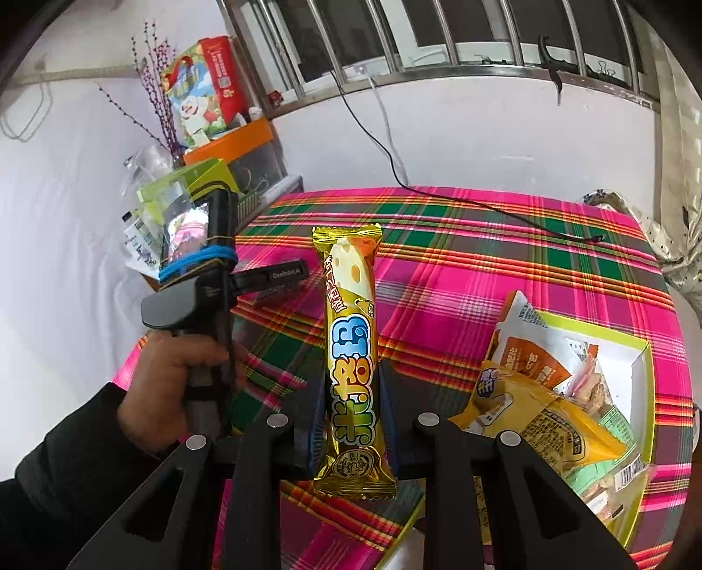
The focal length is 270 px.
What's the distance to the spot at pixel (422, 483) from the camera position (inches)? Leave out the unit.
6

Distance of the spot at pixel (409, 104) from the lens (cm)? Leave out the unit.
48

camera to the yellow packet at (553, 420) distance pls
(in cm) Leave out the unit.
8

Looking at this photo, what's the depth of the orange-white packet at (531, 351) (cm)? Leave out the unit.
14

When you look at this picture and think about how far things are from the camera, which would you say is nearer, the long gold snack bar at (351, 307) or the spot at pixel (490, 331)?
long gold snack bar at (351, 307)

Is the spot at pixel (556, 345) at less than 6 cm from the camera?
No

